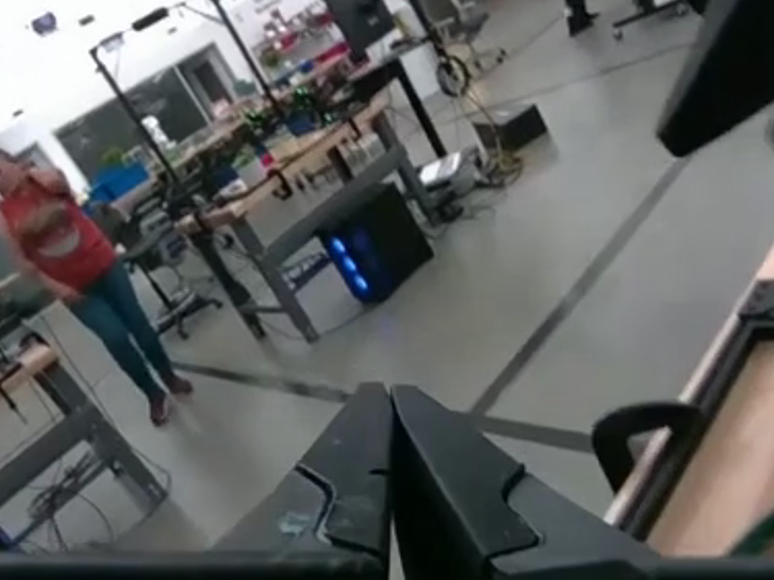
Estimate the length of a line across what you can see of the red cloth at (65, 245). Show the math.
Physical size: about 60.1 cm
Edges: (15, 190), (95, 279)
Apparent size = sqrt((95 - 15)^2 + (279 - 190)^2) = 120 px
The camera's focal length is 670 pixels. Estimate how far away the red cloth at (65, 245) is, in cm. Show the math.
Distance from the camera = focal length * physical size / apparent size = 670 * 60.1 / 120 = 335.6 cm
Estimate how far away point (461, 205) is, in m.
4.370
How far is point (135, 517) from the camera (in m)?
3.060
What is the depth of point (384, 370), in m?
3.043
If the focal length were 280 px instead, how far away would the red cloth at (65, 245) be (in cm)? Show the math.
Distance from the camera = focal length * physical size / apparent size = 280 * 60.1 / 120 = 140.2 cm
